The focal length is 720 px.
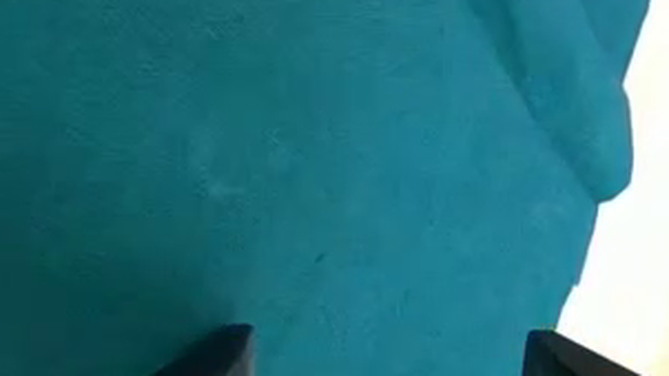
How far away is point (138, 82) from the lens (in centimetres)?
11.3

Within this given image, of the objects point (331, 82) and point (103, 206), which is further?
point (331, 82)

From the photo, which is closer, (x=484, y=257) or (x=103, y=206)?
(x=103, y=206)

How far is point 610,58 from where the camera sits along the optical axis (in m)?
0.246

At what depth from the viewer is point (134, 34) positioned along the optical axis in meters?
0.112

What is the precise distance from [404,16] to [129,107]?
7.2 cm

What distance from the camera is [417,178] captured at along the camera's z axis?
0.168 meters

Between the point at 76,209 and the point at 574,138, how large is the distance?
0.166 m

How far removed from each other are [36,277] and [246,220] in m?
0.040

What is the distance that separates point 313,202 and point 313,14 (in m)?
0.036

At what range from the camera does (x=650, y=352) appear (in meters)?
0.322

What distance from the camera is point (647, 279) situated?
31.1 centimetres

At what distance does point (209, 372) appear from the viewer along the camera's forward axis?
0.277ft

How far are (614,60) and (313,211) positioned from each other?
15.6 centimetres

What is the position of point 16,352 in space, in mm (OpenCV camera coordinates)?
(-46, 24, 101)

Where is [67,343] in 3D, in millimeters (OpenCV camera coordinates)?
(-41, 24, 107)

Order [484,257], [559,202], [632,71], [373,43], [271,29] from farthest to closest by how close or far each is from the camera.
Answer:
1. [632,71]
2. [559,202]
3. [484,257]
4. [373,43]
5. [271,29]

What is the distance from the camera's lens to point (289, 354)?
143 millimetres

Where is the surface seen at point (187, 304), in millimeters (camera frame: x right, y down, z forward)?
(-26, 20, 123)

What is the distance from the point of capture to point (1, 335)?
0.324ft

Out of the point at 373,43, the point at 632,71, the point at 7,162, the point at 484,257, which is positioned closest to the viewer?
the point at 7,162

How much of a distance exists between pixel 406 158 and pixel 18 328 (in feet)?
0.304

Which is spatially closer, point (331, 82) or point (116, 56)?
point (116, 56)
